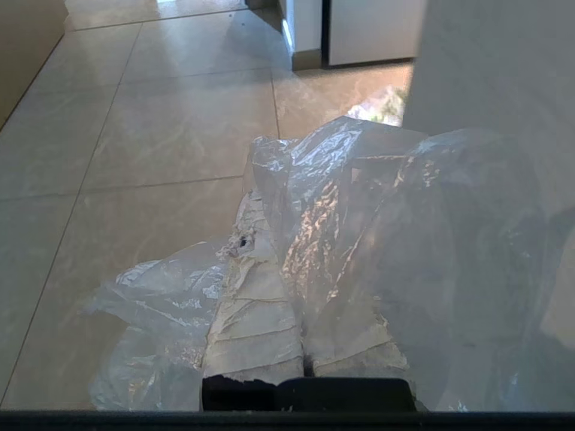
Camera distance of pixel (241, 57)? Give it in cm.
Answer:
~159.3 cm
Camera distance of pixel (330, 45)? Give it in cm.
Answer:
~141.5 cm
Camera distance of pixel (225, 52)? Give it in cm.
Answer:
~163.5 cm
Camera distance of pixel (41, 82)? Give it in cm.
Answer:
~155.0 cm
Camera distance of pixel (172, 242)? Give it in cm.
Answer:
~95.7 cm
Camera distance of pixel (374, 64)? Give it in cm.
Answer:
~149.4 cm
